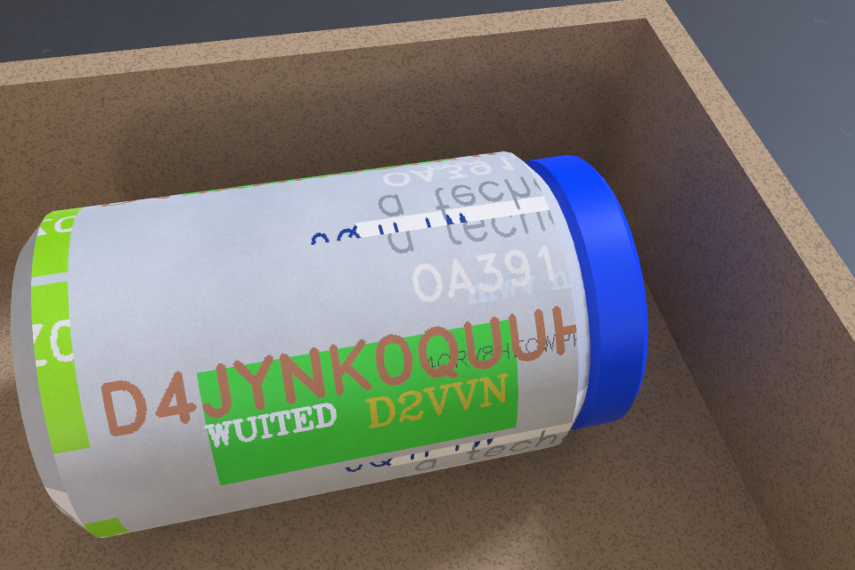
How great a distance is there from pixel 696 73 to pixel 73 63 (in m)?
0.18

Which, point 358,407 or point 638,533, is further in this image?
point 638,533

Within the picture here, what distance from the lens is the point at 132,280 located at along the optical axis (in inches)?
6.84

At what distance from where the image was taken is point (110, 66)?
8.94 inches

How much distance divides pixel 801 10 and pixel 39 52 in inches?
13.61

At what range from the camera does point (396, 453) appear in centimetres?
19.1

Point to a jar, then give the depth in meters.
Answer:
[321, 334], 0.176 meters

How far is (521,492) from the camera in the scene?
23.5 cm

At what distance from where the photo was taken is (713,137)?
22.7 cm

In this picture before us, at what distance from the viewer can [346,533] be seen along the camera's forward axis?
0.739 feet

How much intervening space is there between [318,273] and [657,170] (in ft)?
0.43

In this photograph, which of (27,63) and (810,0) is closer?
(27,63)

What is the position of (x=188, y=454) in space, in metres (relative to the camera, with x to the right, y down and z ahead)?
(-0.051, 0.036, 0.175)

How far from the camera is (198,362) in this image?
17.1 centimetres

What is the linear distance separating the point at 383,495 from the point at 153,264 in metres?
0.10

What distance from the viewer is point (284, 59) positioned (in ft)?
0.77

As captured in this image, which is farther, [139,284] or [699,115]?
[699,115]

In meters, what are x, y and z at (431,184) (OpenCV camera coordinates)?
(0.001, -0.024, 0.196)
